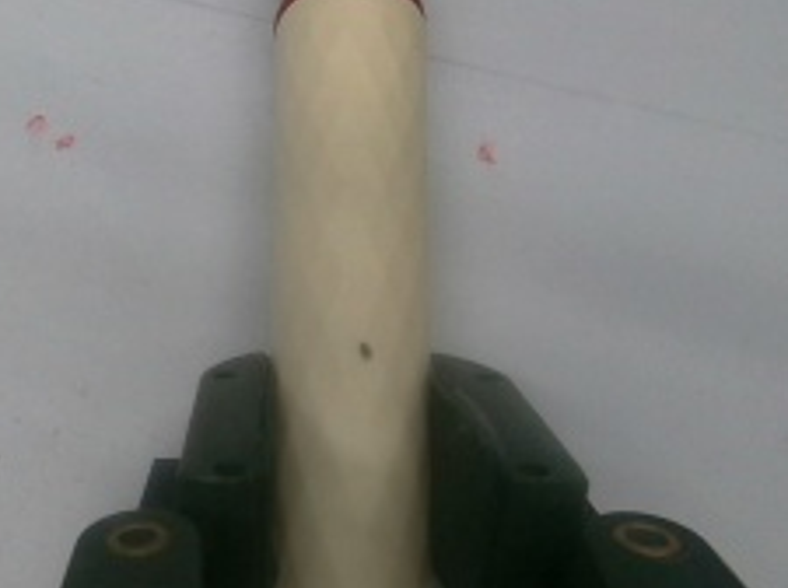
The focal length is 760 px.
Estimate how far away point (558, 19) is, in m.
0.137
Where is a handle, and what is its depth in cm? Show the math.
Pixel: (351, 208)
Edges: (281, 399), (425, 399)
Apparent span = 425 − 281 = 144 px
True span ≈ 1.7 cm
Distance = focal length × true span ÷ apparent span = 760 × 1.7 ÷ 144 = 9.0 cm
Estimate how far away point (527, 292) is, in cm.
12.1
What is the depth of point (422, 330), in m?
0.094
